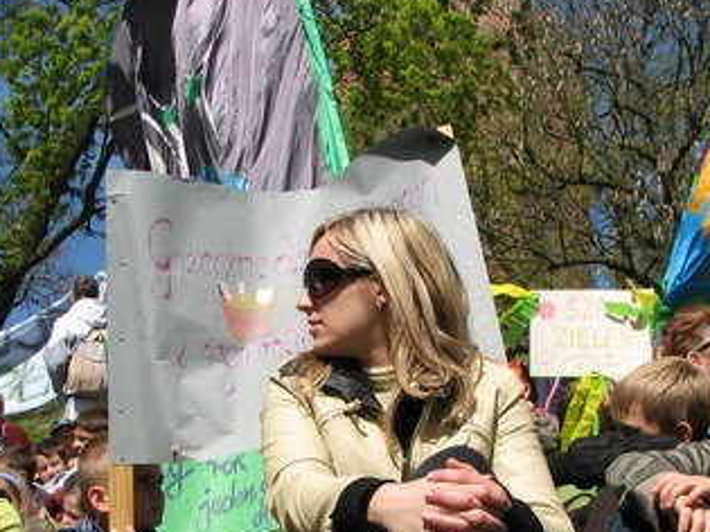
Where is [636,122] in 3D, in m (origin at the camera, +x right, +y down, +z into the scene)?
(5.17, -2.62, 25.01)

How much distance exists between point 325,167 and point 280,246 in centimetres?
102

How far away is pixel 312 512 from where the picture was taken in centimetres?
296

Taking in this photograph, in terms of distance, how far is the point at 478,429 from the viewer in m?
3.23

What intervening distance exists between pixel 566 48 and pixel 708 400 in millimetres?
21405

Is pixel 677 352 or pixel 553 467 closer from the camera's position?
pixel 553 467

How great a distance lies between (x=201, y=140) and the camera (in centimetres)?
520

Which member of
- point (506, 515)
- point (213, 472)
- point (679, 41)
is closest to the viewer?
point (506, 515)

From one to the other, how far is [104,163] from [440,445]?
17568mm

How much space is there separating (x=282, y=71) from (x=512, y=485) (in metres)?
2.51

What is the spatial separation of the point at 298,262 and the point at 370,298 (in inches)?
33.2

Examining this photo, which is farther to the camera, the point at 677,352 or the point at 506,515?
the point at 677,352

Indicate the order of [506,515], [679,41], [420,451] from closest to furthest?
1. [506,515]
2. [420,451]
3. [679,41]

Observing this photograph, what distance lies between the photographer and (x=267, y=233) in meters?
4.12

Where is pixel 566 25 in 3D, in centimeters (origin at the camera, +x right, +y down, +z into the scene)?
(395, -446, 2554)

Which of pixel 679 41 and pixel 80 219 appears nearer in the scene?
pixel 80 219

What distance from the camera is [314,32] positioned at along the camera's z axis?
5.11 m

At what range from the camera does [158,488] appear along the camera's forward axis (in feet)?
13.5

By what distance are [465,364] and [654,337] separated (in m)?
6.87

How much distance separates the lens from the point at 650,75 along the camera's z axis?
2486 cm

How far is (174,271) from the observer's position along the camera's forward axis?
12.7ft

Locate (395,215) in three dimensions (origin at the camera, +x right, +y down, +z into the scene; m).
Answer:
(0.10, -0.13, 3.49)

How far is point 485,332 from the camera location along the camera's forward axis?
4027 mm
